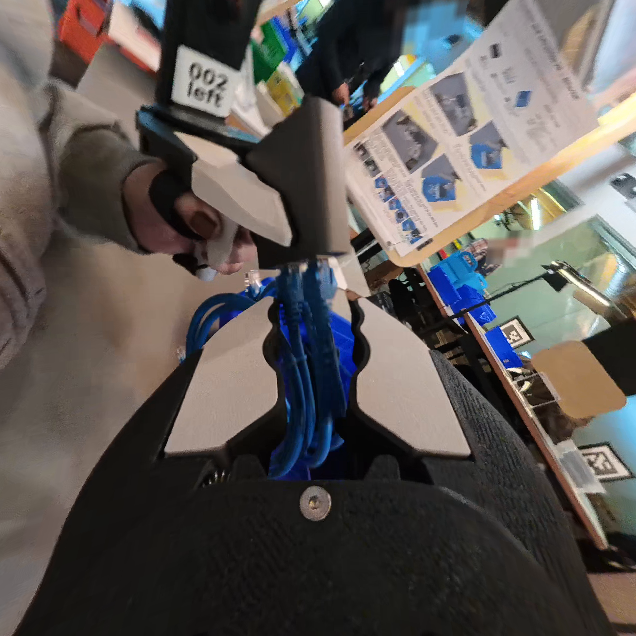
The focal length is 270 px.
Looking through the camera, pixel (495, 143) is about 0.571m away.
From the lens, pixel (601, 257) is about 3.309m away.
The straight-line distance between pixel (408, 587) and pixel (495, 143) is 0.766m.
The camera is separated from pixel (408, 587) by 0.040m.
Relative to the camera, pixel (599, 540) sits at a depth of 1.111m.
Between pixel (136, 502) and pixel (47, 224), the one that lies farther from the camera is pixel (47, 224).
